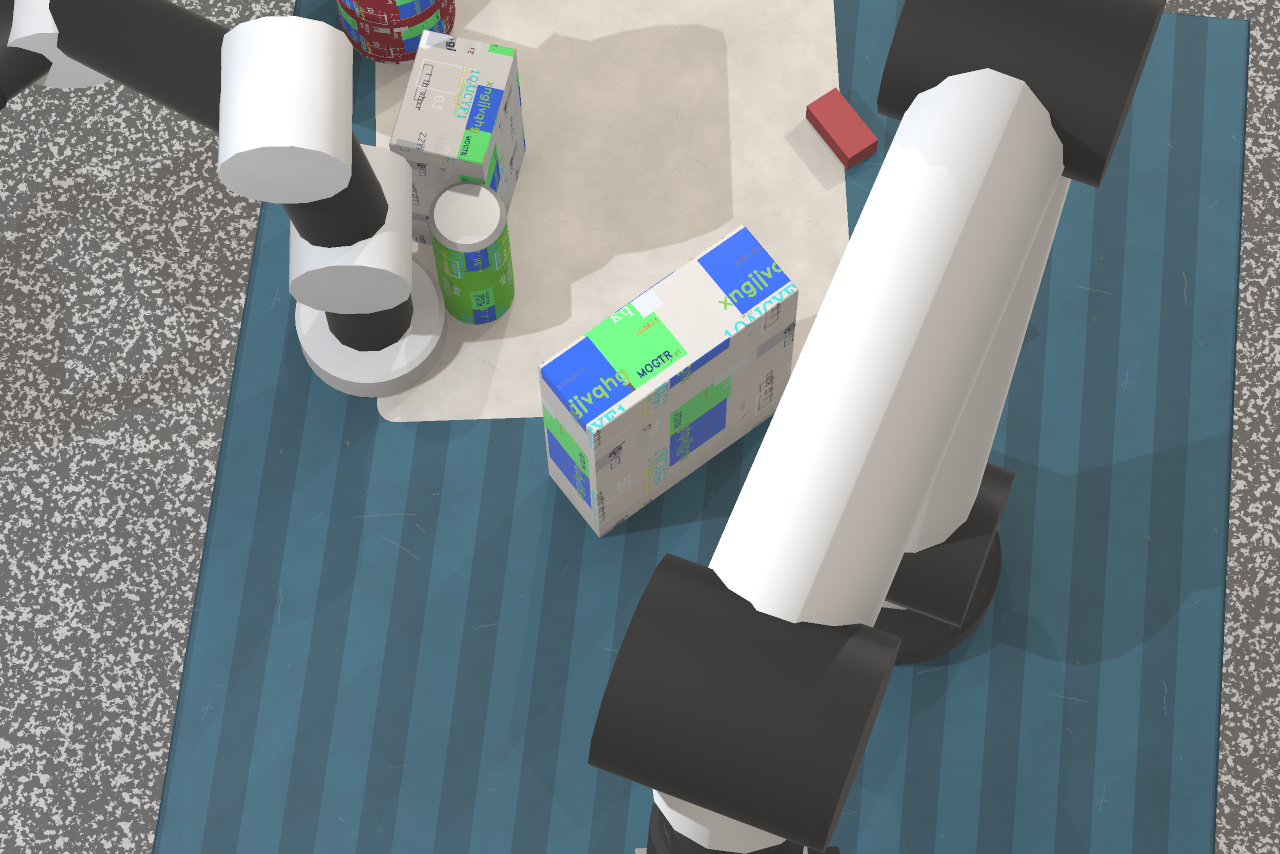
camera depth of the can at pixel column 472, row 252 (m)	2.10
the box at pixel column 668, row 380 camera distance (m)	1.98
measured depth of the block at pixel column 841, row 128 (m)	2.25
